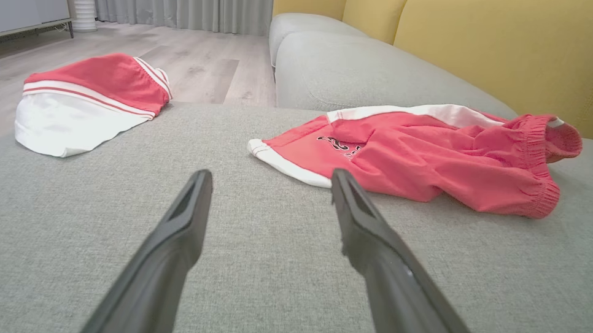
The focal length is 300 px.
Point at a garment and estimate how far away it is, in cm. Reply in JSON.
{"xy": [421, 151], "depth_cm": 29.0}
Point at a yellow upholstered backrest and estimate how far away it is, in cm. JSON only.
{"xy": [549, 38], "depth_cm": 70.3}
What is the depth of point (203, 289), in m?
0.193
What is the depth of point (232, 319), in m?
0.179
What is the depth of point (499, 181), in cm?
26.0
